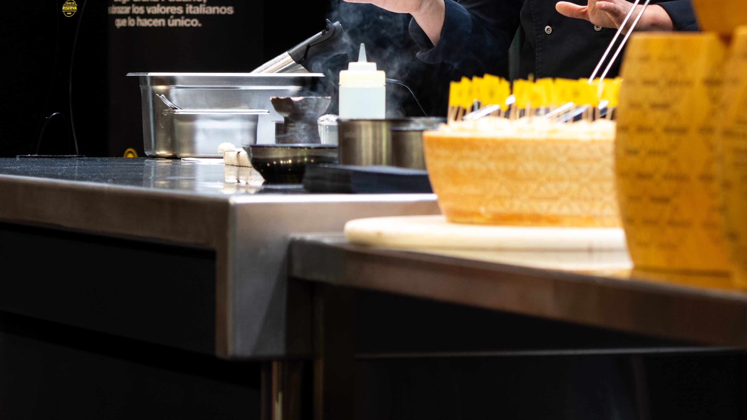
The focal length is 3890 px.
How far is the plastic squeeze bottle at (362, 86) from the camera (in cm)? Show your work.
Edge pixels: (362, 43), (362, 118)
True size: about 8.8 cm
Size in the image = 118 - 43 = 75 px
Distance = focal length * true size / size in the image = 3890 * 8.8 / 75 = 456.4 cm
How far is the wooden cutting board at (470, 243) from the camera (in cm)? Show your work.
Edge pixels: (343, 232), (628, 252)
True size: about 26.0 cm
Size in the image = sqrt((628 - 343)^2 + (252 - 232)^2) = 286 px
Distance = focal length * true size / size in the image = 3890 * 26.0 / 286 = 353.6 cm
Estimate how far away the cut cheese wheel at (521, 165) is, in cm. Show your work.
Edge pixels: (427, 169), (614, 173)
True size: about 17.6 cm
Size in the image = sqrt((614 - 427)^2 + (173 - 169)^2) = 187 px
Distance = focal length * true size / size in the image = 3890 * 17.6 / 187 = 366.1 cm
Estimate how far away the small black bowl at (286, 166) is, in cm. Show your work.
Edge pixels: (250, 162), (337, 161)
True size: about 9.6 cm
Size in the image = sqrt((337 - 250)^2 + (162 - 161)^2) = 87 px
Distance = focal length * true size / size in the image = 3890 * 9.6 / 87 = 429.2 cm
